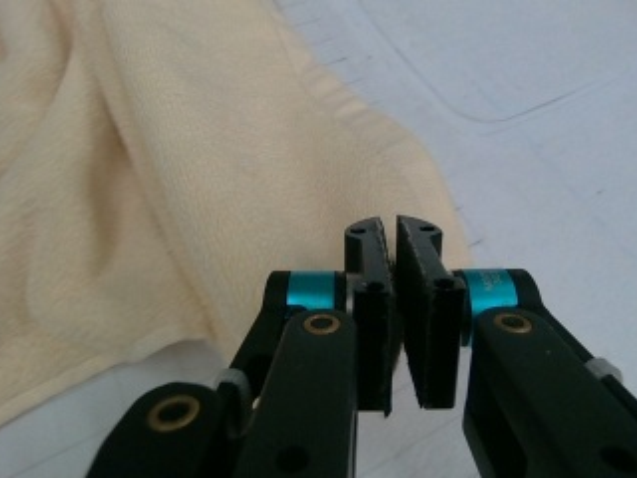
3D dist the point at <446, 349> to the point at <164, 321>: 13.3 centimeters
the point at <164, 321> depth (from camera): 17.9 centimeters
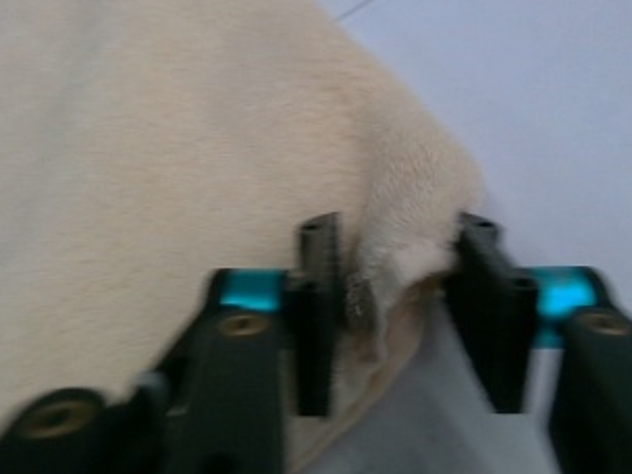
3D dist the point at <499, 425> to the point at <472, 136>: 7.5 centimeters
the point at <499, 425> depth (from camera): 9.3 centimeters
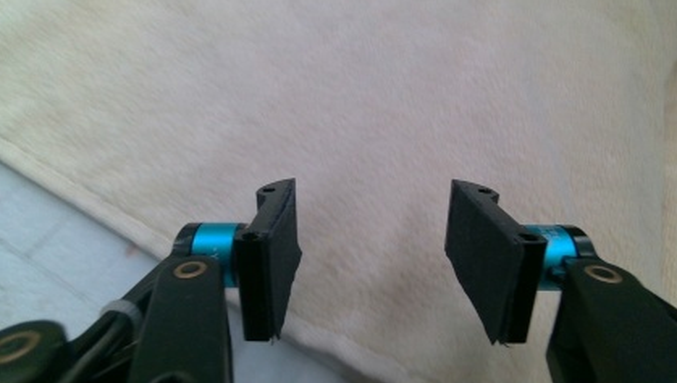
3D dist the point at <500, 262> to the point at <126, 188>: 12.6 centimeters
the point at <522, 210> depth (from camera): 13.8 centimeters
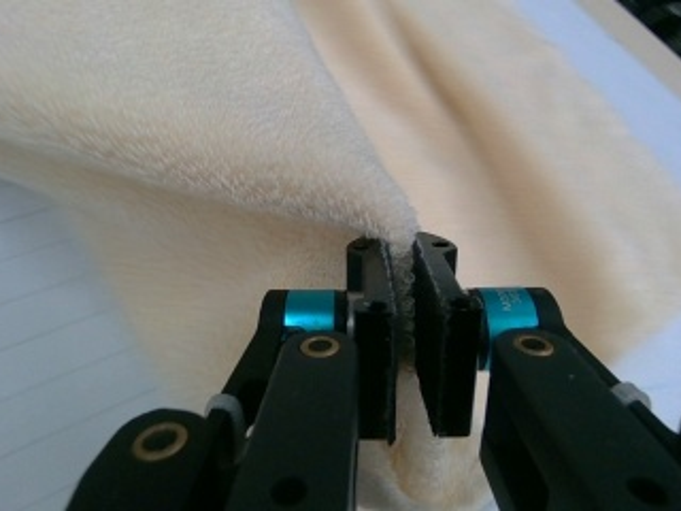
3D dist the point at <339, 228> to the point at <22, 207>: 15.2 centimeters
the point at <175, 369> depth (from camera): 18.3 centimeters
